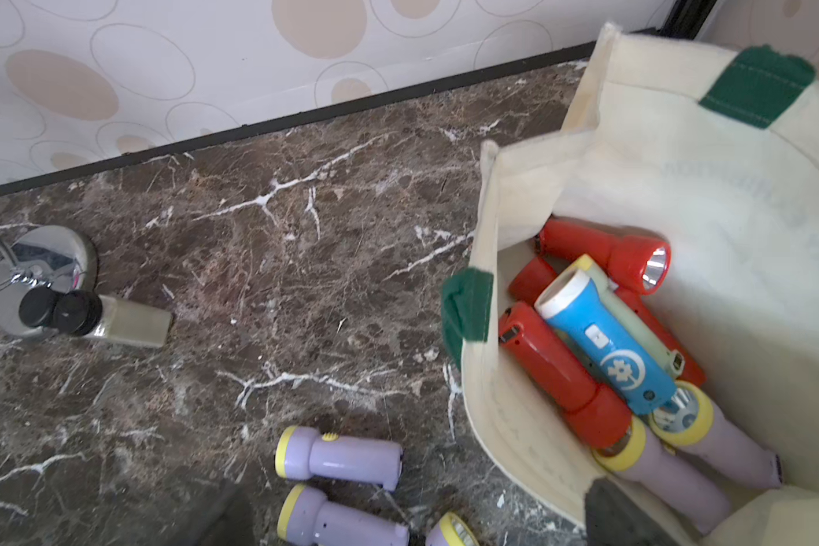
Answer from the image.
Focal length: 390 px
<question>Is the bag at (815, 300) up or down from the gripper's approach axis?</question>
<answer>Down.</answer>
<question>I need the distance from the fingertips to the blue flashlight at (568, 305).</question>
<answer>23.9 cm.</answer>
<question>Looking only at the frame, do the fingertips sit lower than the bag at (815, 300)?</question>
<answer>Yes.</answer>
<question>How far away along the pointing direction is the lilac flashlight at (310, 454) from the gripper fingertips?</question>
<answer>20.6 cm.</answer>
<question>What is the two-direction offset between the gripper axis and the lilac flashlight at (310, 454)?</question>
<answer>10.7 cm left / 22.1 cm down.</answer>
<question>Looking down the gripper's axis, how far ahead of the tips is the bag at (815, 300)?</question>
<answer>15.3 cm.</answer>
